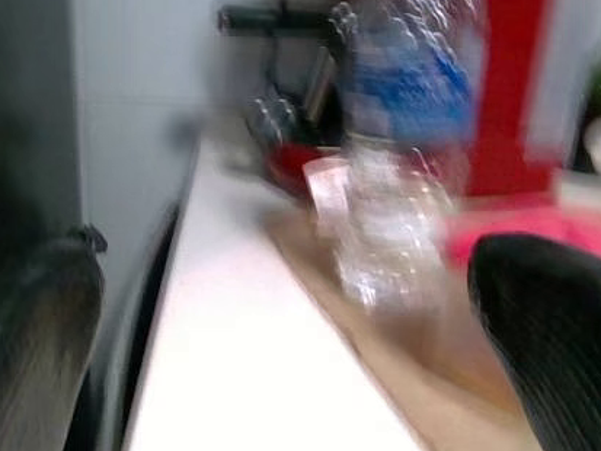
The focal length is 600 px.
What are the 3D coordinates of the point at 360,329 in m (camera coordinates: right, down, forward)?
(0.029, 0.053, 0.305)

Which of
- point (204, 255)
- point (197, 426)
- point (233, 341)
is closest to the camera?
point (197, 426)

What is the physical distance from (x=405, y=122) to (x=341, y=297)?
103 millimetres

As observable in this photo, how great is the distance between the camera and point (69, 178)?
60.1 centimetres

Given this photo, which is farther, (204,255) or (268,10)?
(268,10)

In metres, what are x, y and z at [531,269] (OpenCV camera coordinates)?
(0.032, 0.006, 0.086)

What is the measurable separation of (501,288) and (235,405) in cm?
17.1

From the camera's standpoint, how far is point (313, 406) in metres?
0.247

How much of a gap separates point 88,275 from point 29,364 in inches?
0.94

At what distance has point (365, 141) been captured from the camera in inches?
12.30

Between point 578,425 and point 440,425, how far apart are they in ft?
0.566

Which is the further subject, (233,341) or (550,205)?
(550,205)

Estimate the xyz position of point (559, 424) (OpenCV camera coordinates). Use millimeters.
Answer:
(34, 26, 82)

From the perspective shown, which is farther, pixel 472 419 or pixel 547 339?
pixel 472 419

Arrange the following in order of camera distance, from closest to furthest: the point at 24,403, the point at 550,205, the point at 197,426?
the point at 24,403
the point at 197,426
the point at 550,205

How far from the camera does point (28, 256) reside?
0.077m

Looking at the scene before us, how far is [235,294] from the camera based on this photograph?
1.089 feet

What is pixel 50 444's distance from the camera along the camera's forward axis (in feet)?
0.249

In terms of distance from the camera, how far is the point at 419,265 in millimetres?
341

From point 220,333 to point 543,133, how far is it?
0.365m

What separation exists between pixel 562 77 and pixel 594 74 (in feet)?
0.502

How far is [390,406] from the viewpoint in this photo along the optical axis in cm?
25.2

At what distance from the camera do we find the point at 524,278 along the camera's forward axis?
8.8 centimetres
